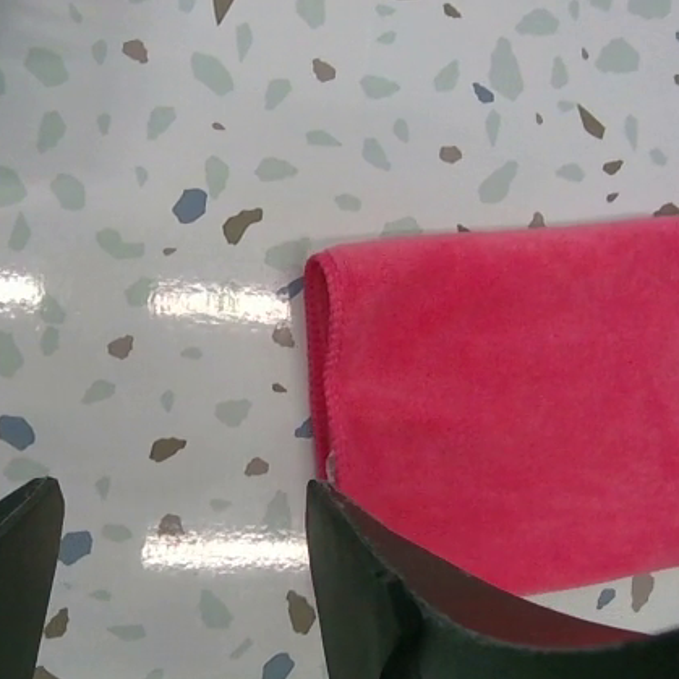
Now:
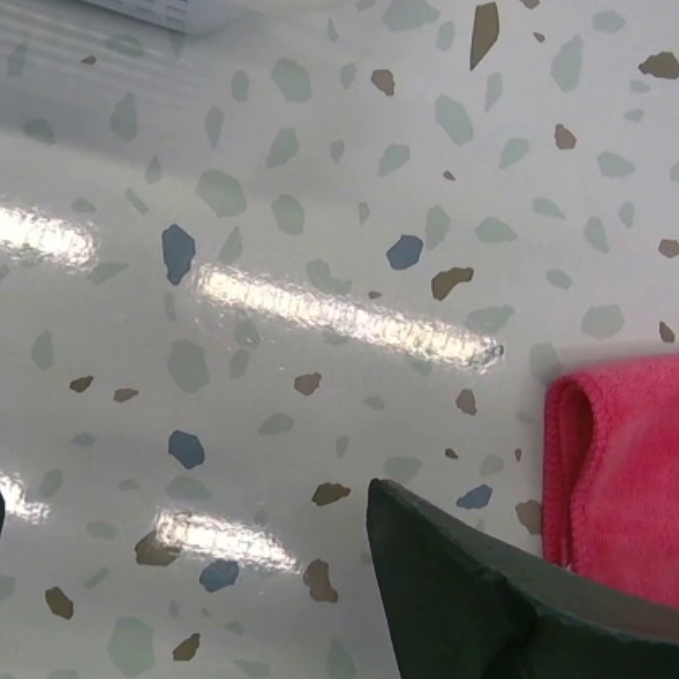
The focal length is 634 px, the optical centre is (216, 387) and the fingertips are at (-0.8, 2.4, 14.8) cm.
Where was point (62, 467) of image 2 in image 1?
out of view
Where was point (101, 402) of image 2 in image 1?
out of view
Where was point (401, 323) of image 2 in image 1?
[200, 272]
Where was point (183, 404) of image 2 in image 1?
[3, 389]
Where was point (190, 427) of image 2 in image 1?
[14, 409]
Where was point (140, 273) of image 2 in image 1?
out of view
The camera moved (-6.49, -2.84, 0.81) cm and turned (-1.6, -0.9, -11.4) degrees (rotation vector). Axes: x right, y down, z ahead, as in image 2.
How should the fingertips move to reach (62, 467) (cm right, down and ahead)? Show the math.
Match in image 1: out of view, so can't triangulate
Estimated depth: about 23.5 cm
Right of the camera = (x - centre x) * depth / focal length = (62 - 216) * 23.5 / 634 = -5.7 cm
Down from the camera = (y - centre y) * depth / focal length = (467 - 387) * 23.5 / 634 = 3.0 cm
Offset = (right, down, depth) - fingertips = (-5.7, 3.0, 23.5) - (-0.8, 2.4, 14.8) = (-4.9, 0.6, 8.7) cm
Between the fingers? no
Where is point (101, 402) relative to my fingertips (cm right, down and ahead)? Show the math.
Match in image 1: out of view, so can't triangulate
Estimated depth: about 23.5 cm
Right of the camera = (x - centre x) * depth / focal length = (101 - 216) * 23.5 / 634 = -4.3 cm
Down from the camera = (y - centre y) * depth / focal length = (402 - 387) * 23.5 / 634 = 0.6 cm
Offset = (right, down, depth) - fingertips = (-4.3, 0.6, 23.5) - (-0.8, 2.4, 14.8) = (-3.5, -1.8, 8.7) cm
Between the fingers? no
